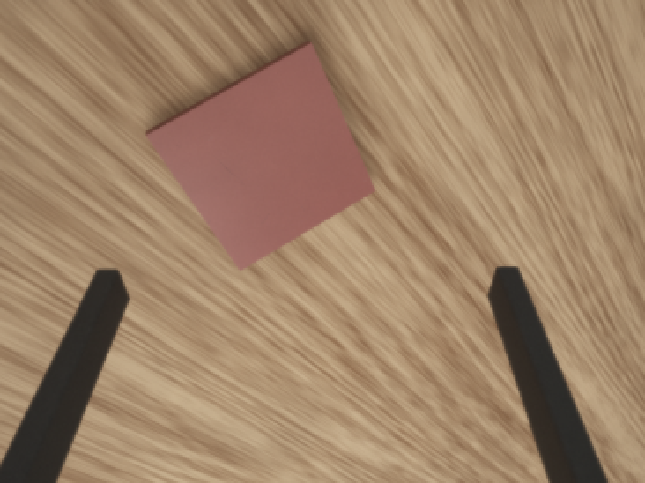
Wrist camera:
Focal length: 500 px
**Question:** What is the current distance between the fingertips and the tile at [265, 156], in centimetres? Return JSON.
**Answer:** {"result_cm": 10.0}

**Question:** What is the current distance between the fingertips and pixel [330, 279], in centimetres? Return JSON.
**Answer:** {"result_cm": 13.4}

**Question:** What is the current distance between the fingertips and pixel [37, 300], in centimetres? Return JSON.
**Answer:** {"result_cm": 14.4}

